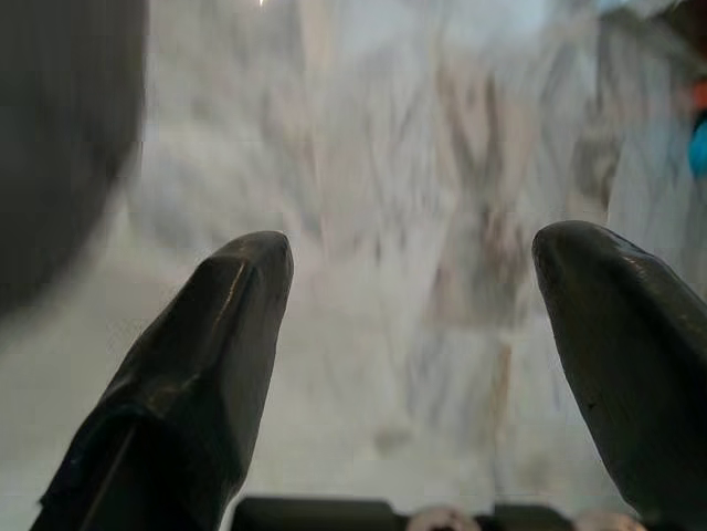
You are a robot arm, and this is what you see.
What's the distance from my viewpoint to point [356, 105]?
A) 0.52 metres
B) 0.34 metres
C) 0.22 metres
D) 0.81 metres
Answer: D
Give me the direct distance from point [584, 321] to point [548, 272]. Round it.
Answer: 0.02 metres
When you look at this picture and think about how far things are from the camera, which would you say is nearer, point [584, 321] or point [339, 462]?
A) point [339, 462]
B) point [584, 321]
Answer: B
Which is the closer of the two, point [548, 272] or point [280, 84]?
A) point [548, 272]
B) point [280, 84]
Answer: A
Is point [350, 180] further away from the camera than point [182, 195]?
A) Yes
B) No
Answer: A
